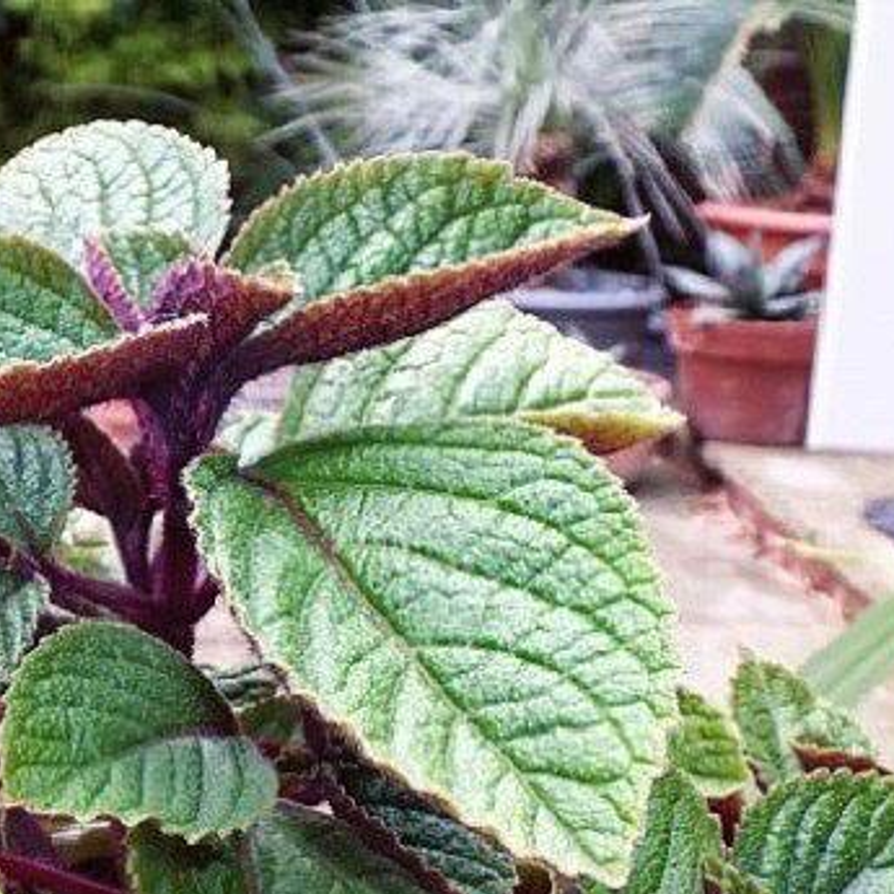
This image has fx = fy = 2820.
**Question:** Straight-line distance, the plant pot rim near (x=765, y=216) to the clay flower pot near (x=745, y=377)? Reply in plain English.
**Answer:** 0.47 m or so.

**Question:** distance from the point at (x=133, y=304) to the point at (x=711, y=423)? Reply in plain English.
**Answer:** Somewhere around 2.61 m.

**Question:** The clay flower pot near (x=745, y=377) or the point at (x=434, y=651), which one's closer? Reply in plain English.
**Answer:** It's the point at (x=434, y=651).

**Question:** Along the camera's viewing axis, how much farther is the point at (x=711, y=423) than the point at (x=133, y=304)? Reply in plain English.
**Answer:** Around 2.51 m deeper.

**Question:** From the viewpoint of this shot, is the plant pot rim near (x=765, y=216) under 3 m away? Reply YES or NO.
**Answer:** NO

